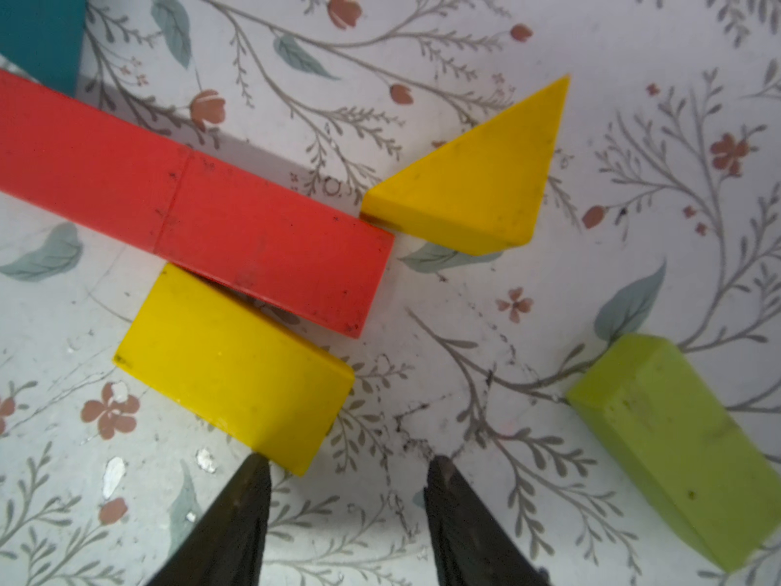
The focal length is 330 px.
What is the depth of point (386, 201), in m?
0.080
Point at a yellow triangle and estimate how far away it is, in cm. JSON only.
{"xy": [477, 188], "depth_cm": 7.8}
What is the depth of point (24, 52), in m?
0.087
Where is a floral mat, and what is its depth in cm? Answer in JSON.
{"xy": [457, 357], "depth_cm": 10.7}
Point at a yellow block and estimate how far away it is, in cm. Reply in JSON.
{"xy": [232, 372], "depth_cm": 9.0}
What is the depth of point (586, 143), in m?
0.109
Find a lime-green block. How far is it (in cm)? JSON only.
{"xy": [681, 449], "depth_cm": 9.5}
